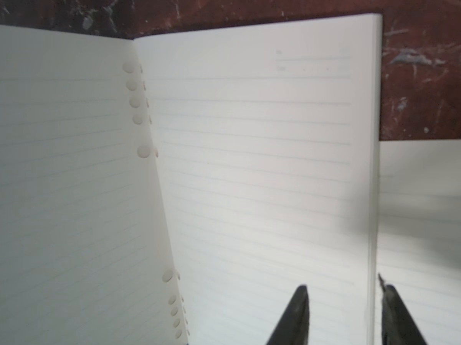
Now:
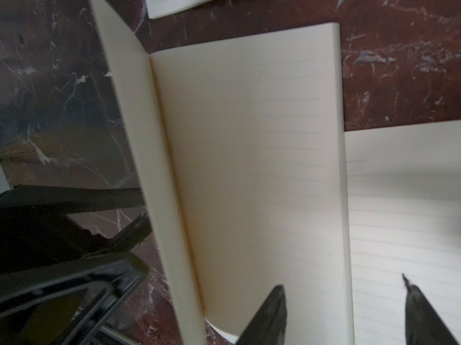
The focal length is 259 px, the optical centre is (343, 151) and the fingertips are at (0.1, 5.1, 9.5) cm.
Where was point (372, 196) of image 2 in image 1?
[407, 218]
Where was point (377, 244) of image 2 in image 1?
[408, 272]
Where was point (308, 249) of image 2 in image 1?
[326, 275]
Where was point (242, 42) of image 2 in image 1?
[255, 31]
